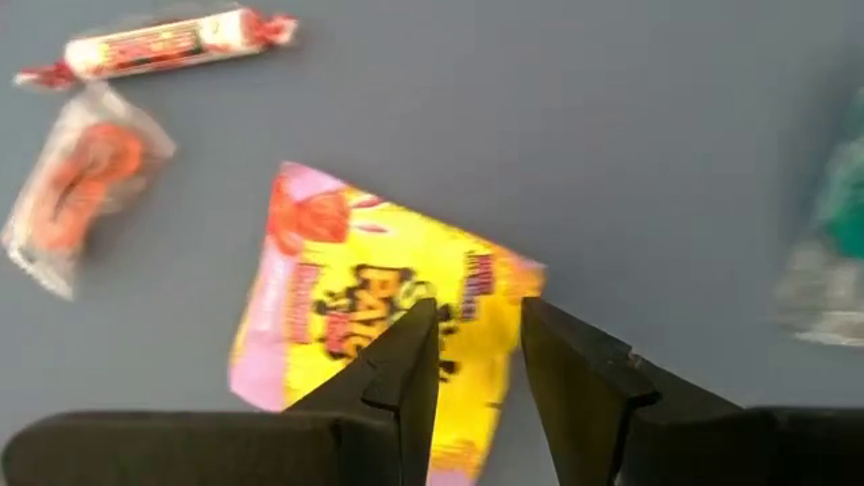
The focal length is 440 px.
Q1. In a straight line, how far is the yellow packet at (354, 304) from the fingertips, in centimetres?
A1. 3.5 centimetres

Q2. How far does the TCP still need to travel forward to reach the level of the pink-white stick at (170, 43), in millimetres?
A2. 45 millimetres

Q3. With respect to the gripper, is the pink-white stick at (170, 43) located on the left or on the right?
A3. Left

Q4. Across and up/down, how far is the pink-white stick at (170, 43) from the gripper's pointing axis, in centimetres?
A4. 8.9 centimetres left / 6.8 centimetres up

